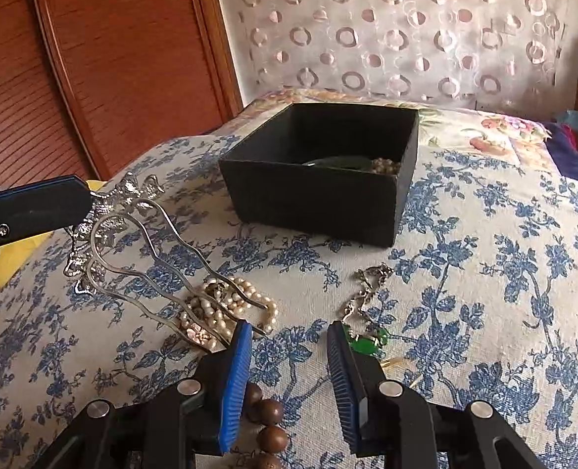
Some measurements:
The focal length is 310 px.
closest to cam between the silver hairpin at (108, 206) and the spot at (188, 394)?
Looks like the spot at (188, 394).

What's the distance from my viewpoint to the blue-flowered bedspread at (539, 318)?
Depth: 131 millimeters.

Guess how far the spot at (361, 53) is from the lens.
I'd say 1725 millimeters.

i need the depth for the spot at (357, 156)
The spot at (357, 156) sits about 283 millimeters away.

Depth ordering question: the spot at (482, 129) in front of the spot at (95, 321) relative to the camera? True or false?
False

Report the depth value at the spot at (376, 70).
The camera is 1766 millimeters from the spot at (376, 70).

Report the depth value at the spot at (298, 30).
Its depth is about 1764 millimeters.

Calculate the distance from the silver hairpin at (108, 206) to the blue-flowered bedspread at (539, 318).
approx 234 millimeters

